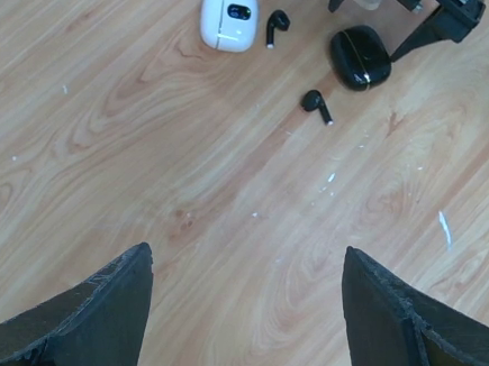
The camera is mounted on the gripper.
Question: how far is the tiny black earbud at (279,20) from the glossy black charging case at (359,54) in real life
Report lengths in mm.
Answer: Around 71 mm.

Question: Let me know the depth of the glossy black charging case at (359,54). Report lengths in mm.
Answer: Around 393 mm.

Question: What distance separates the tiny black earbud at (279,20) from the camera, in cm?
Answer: Around 40.0 cm.

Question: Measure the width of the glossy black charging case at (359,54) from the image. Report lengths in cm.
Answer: Around 4.5 cm.

